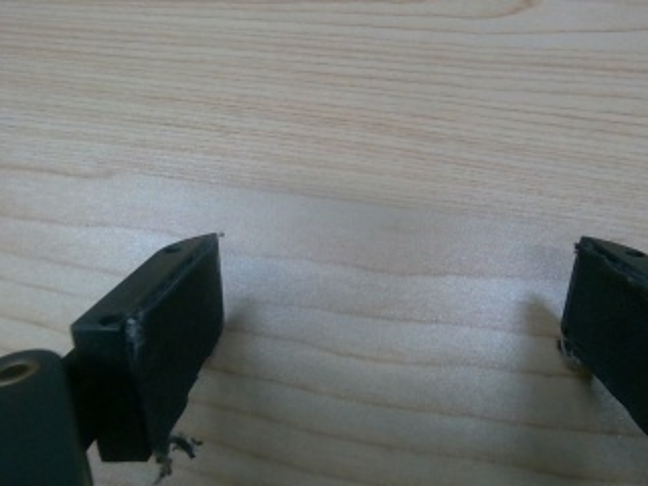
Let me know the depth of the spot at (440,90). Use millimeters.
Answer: About 136 mm
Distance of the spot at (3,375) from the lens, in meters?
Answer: About 0.062 m
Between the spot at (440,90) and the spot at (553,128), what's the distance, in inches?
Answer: About 1.4 in
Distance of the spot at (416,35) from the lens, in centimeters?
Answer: About 14.8 cm
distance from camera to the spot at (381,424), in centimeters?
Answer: About 9.1 cm
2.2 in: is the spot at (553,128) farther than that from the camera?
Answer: Yep
